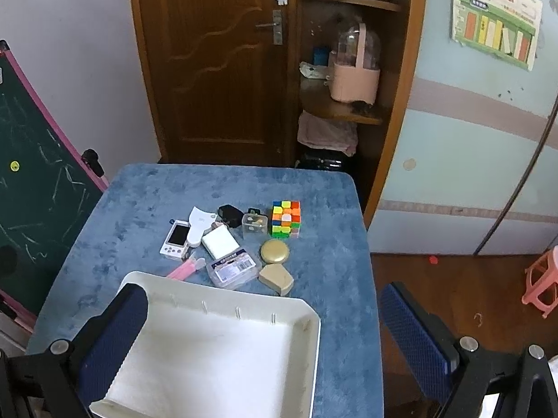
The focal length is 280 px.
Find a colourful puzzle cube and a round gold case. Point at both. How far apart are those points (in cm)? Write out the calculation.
Colourful puzzle cube: pixel (286, 218), depth ≈ 53.3 cm
Round gold case: pixel (274, 250), depth ≈ 52.4 cm
Difference across the image ≈ 6.4 cm
Depth difference = 53.3 - 52.4 = 0.9 cm
Total distance = √(difference across the image² + depth difference²) = √(6.4² + 0.9²) = 6.5 cm
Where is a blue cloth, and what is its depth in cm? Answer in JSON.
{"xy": [124, 210], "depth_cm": 62.4}
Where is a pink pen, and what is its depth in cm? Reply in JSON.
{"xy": [185, 268], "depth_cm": 48.9}
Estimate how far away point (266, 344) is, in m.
0.406
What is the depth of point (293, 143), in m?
1.609
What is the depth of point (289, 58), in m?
1.264
